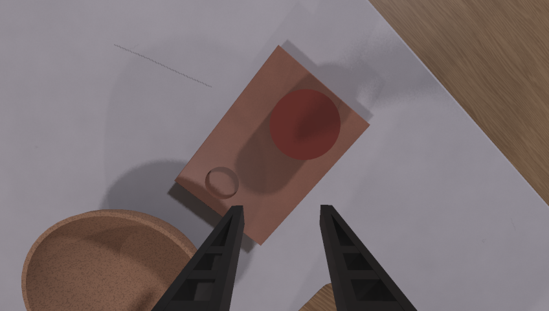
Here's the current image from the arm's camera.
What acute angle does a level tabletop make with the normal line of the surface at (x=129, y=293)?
~48 deg

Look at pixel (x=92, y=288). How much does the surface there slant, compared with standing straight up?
~42 deg

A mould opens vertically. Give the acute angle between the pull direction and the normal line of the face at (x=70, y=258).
~52 deg

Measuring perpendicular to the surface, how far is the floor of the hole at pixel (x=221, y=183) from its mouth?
~0.2 in

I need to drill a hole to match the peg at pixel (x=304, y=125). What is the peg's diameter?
~1.6 in

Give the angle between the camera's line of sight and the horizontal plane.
~78 deg

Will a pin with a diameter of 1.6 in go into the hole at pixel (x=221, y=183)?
no

